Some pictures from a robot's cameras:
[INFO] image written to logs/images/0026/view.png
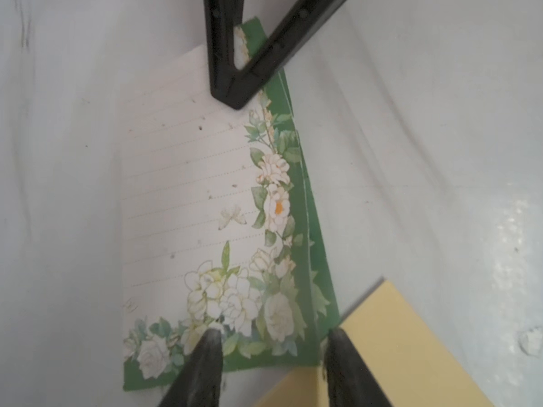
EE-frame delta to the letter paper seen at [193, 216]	0.036 metres left, then 0.013 metres up, then 0.048 metres forward
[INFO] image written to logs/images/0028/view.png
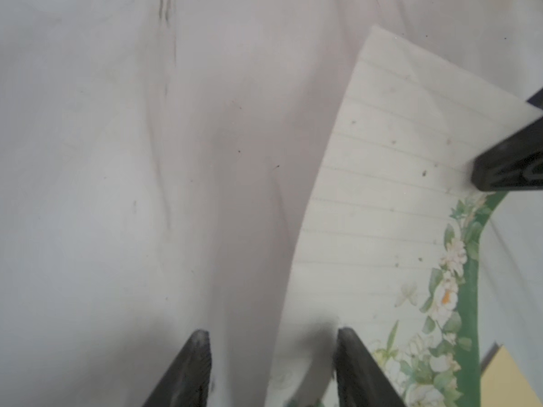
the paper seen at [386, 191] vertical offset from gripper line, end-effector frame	0.038 metres up
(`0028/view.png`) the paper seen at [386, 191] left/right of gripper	right
